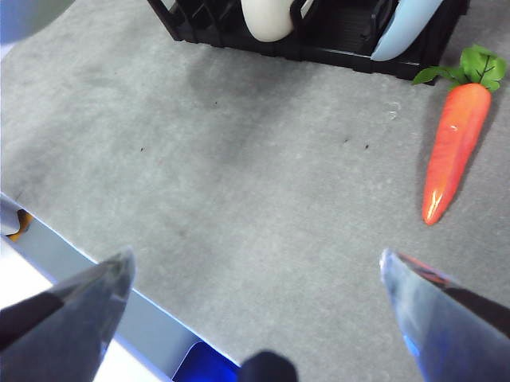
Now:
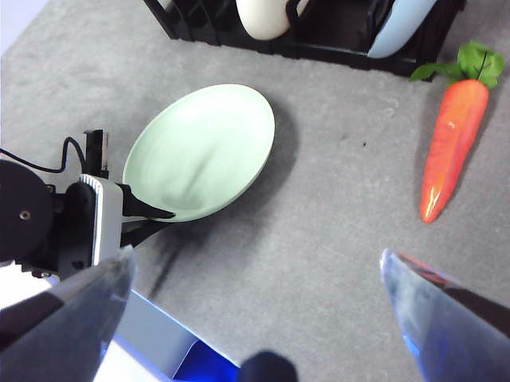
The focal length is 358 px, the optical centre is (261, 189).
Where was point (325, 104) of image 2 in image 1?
[328, 106]
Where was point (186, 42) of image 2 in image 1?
[190, 44]
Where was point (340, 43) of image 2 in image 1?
[343, 46]
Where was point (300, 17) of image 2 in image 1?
[304, 18]
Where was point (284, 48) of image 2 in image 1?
[288, 50]
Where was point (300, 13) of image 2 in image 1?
[304, 15]
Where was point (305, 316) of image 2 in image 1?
[307, 317]
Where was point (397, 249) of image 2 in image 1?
[398, 250]
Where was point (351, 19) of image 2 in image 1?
[354, 22]
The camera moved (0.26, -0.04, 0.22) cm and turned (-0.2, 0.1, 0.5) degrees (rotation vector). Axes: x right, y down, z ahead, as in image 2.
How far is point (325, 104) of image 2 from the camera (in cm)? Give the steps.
Match in image 1: (328, 106)
Lens distortion: small
With the camera's turn undone = (328, 106) rotated by (0.2, -0.1, -0.5) degrees = (327, 104)
Parallax in x = 327 − 325 = 2 px, too small to triangulate
Depth by eye ≈ 42.0 cm
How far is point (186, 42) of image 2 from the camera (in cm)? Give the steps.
Match in image 1: (190, 44)
Lens distortion: small
With the camera's turn undone = (190, 44) rotated by (0.2, -0.1, -0.5) degrees = (188, 43)
Parallax in x = 188 − 186 = 2 px, too small to triangulate
Depth by eye ≈ 55.4 cm
